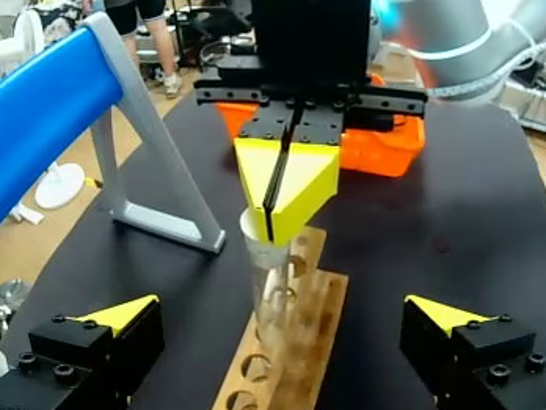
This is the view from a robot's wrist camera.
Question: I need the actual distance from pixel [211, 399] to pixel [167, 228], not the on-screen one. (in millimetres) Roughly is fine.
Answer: 208

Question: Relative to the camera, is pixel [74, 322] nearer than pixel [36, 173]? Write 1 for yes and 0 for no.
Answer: 1

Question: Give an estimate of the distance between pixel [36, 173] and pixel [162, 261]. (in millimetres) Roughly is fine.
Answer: 217

